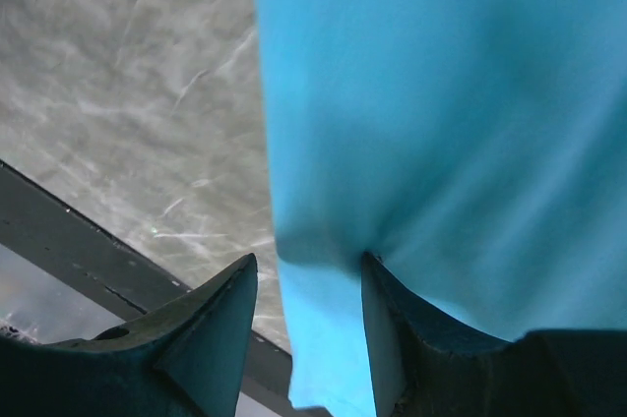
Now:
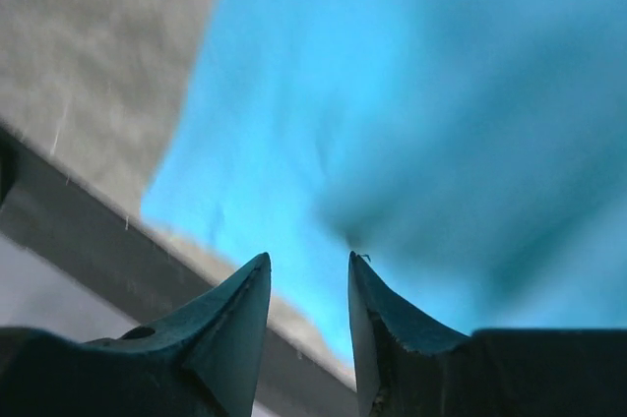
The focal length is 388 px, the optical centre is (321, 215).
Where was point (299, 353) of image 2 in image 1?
[262, 343]
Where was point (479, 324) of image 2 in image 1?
hidden
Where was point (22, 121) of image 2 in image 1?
out of view
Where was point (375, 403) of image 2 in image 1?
on the gripper
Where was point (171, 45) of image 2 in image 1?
[36, 12]
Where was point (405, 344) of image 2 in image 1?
on the gripper
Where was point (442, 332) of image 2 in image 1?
on the gripper
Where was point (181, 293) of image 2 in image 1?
[138, 283]
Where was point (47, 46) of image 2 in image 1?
out of view
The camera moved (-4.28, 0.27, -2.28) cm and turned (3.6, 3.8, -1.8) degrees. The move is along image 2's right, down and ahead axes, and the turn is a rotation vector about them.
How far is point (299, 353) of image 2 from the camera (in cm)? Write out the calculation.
Match in image 1: (262, 343)
Lens distortion: small
Without the rotation = (262, 343) rotated by (-3.6, -3.8, 1.8) degrees = (229, 370)
Parallax in x = 229 - 299 = -70 px
Pixels from centre = 229 - 321 = -92 px
Depth = (focal length * move right - pixels from centre * move ahead) / parallax = (388 * (-4.28) - (-92) * (-2.28)) / (-70) = (-1660.64 - 209.76) / (-70) = -1870.4 / (-70) = 26.7 cm
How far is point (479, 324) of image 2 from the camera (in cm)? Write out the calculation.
Match in image 1: hidden, so can't triangulate
Depth by eye ~ 18.5 cm
